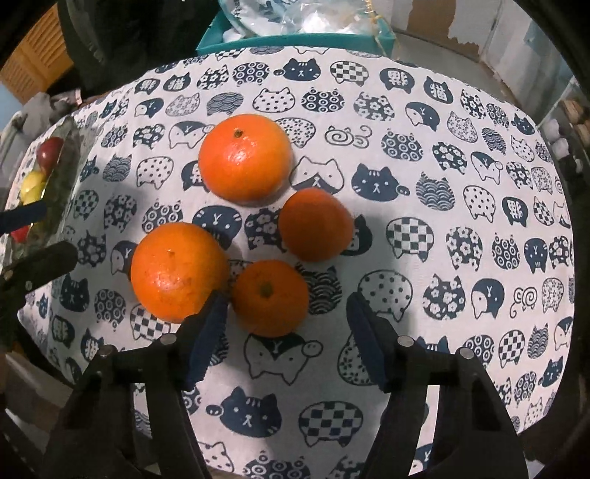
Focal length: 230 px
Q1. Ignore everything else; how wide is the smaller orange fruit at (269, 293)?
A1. 4.1 centimetres

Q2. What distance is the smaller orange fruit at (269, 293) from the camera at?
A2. 11.3 centimetres

